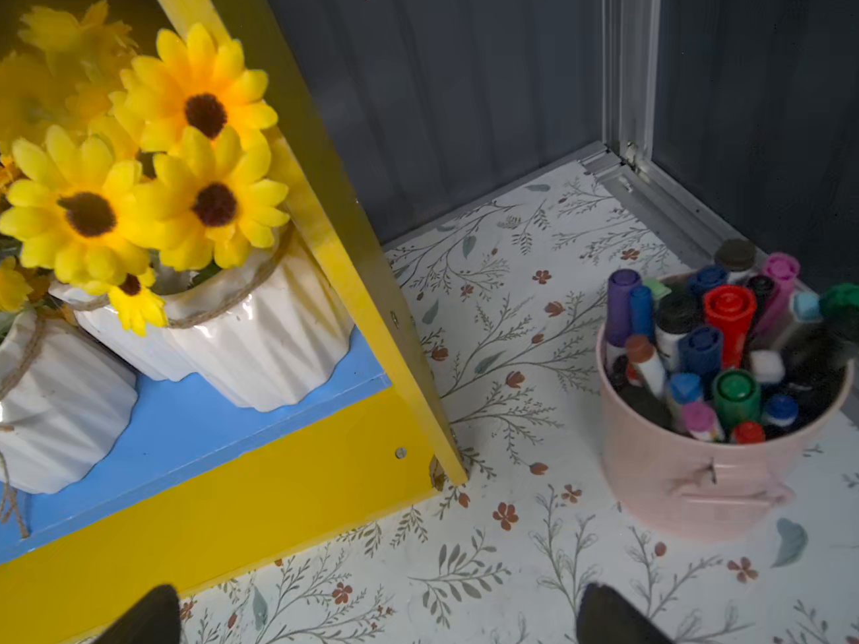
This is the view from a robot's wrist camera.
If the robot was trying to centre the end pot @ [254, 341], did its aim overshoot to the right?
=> yes
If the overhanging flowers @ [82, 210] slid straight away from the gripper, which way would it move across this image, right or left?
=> left
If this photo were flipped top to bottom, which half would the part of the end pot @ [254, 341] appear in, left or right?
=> left
